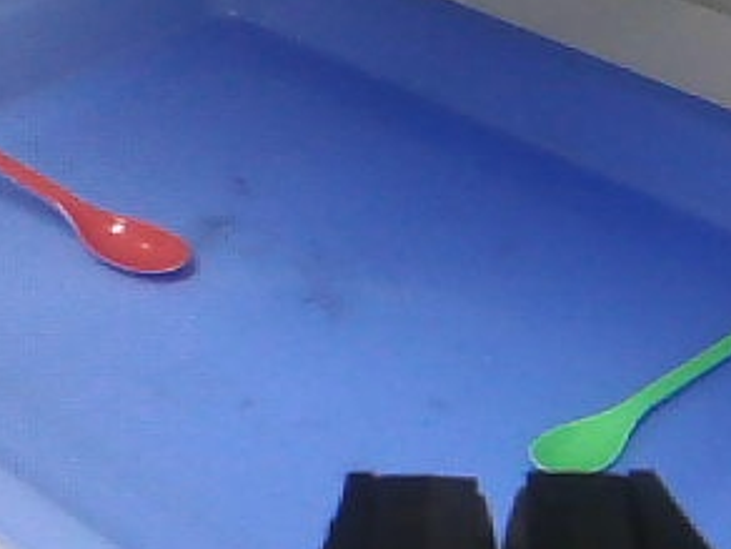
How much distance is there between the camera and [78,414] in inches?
12.32

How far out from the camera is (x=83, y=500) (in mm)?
292

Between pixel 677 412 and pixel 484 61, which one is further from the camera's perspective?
pixel 484 61

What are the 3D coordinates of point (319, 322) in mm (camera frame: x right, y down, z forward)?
(-12, 13, 342)

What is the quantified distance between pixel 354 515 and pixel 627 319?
25.0cm

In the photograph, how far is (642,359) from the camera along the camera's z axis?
334mm

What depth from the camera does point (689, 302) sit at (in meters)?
0.354

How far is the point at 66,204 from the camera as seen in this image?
364mm

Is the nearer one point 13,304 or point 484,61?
point 13,304

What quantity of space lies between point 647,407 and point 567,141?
12.9 cm

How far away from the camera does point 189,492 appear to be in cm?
29.4

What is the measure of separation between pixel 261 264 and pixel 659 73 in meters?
0.195

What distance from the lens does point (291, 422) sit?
312mm

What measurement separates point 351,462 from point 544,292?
87 millimetres

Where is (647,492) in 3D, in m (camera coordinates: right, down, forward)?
(0.025, 0.020, 0.110)

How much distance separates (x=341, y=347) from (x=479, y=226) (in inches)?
2.76

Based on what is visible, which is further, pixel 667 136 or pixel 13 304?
pixel 667 136

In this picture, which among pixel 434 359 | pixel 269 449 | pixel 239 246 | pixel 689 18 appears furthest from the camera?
pixel 689 18

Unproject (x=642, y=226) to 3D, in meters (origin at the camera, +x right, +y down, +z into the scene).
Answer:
(0.087, -0.015, 0.384)

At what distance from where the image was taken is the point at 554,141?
16.37 inches

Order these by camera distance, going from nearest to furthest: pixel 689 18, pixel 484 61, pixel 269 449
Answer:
pixel 269 449 → pixel 484 61 → pixel 689 18

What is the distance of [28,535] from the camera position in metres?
0.250

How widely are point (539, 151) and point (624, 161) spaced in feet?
0.099
